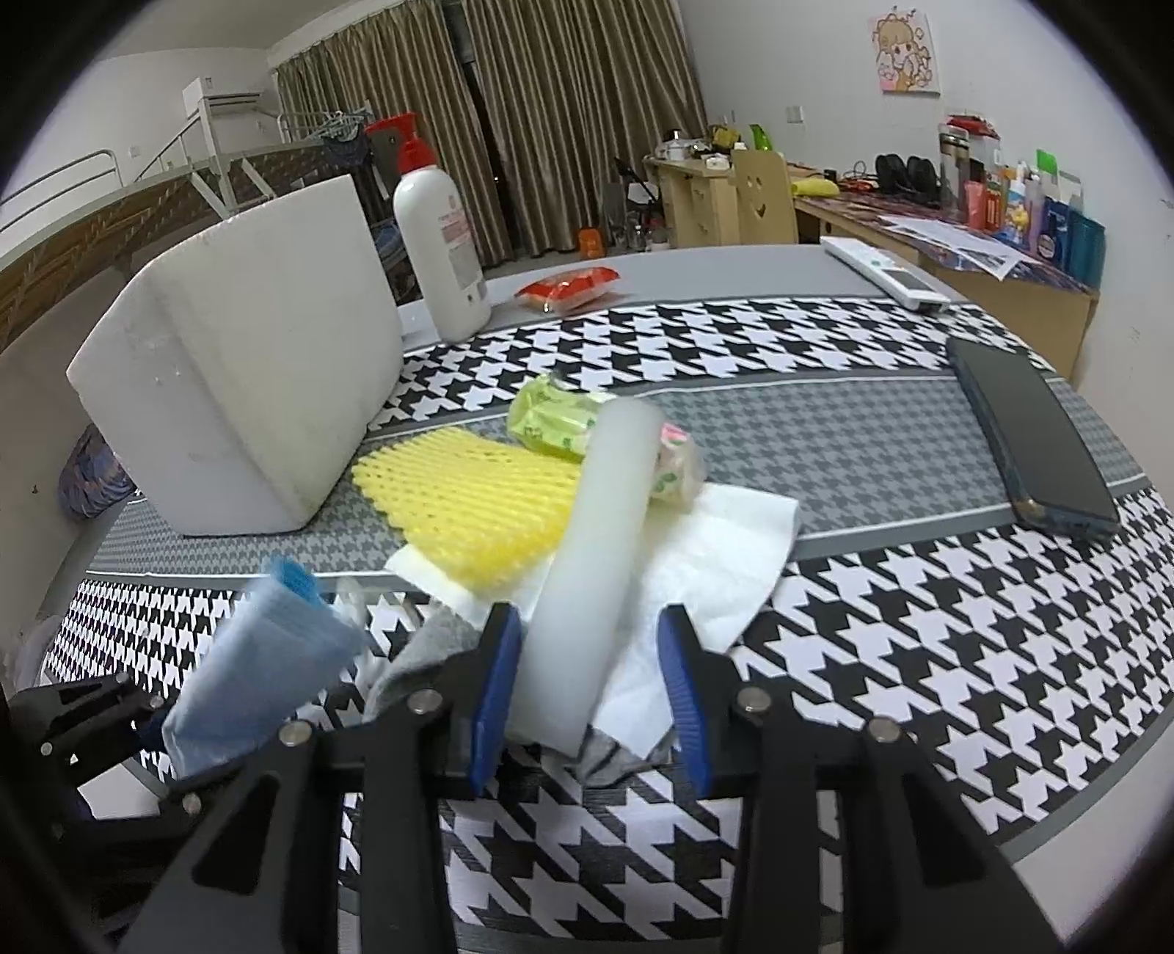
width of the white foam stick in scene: 2.2 centimetres
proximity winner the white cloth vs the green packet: the white cloth
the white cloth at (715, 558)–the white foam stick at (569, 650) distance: 5.5 centimetres
